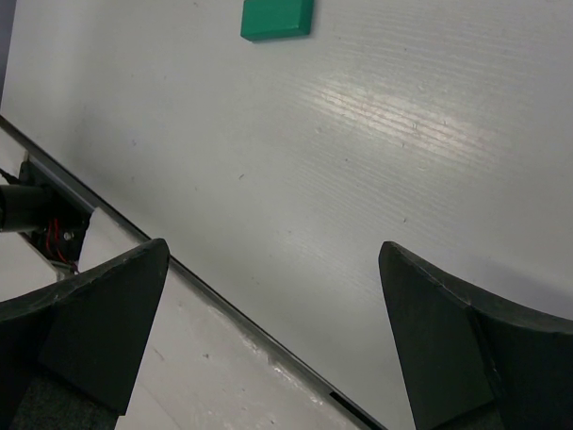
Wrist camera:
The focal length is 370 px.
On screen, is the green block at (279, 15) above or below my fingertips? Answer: above
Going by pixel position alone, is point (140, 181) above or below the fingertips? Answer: above
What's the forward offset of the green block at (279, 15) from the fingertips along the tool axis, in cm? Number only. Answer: 20.8
